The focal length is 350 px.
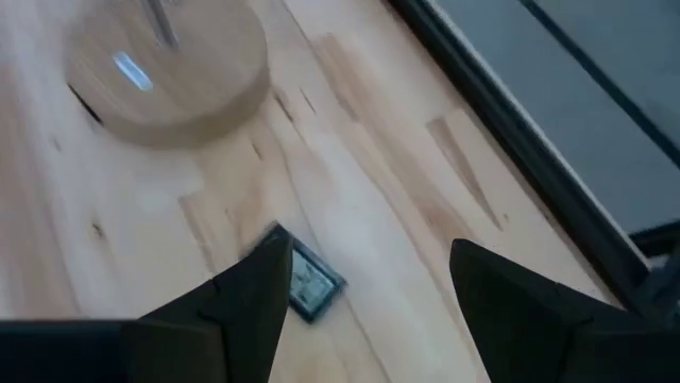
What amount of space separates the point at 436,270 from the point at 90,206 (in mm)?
247

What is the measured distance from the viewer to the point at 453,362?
228mm

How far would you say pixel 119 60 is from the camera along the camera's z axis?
0.806 feet

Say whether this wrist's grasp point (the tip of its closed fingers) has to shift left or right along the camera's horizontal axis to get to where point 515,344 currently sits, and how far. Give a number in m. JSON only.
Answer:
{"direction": "right", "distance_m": 0.027}

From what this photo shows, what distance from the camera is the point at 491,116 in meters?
0.30

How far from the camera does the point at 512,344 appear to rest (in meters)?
0.07

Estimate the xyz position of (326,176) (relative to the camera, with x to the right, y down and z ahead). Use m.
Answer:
(-0.011, -0.013, 0.269)

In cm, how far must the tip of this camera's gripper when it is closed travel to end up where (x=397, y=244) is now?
15.0

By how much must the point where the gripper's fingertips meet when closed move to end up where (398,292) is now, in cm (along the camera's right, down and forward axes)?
(3.0, 5.0, 13.2)

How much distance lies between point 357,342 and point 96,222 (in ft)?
0.64

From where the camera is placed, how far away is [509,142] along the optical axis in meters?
0.30

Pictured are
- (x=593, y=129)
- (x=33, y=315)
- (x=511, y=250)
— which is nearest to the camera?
(x=33, y=315)

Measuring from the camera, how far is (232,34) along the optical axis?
0.876ft

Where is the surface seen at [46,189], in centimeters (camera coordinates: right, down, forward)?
(-20.4, -0.2, 23.7)

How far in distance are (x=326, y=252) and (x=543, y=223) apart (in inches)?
6.96

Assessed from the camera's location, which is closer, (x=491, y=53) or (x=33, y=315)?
(x=33, y=315)

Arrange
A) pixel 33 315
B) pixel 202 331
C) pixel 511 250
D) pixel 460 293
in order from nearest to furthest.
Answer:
pixel 202 331, pixel 460 293, pixel 33 315, pixel 511 250

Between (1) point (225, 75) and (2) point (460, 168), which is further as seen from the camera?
(2) point (460, 168)

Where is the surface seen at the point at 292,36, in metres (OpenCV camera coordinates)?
(-0.045, -0.145, 0.318)

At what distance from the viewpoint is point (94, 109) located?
0.754 feet

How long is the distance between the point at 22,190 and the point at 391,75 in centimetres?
29.6

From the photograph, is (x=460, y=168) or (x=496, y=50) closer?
(x=460, y=168)

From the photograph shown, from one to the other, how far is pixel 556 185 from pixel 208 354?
0.30 m

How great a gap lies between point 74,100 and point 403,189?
26.5cm

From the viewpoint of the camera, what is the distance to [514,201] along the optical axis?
0.28 meters

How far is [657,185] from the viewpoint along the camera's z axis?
11.70 inches

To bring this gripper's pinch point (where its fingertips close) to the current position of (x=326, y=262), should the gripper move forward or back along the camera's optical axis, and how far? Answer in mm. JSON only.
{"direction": "forward", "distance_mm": 134}
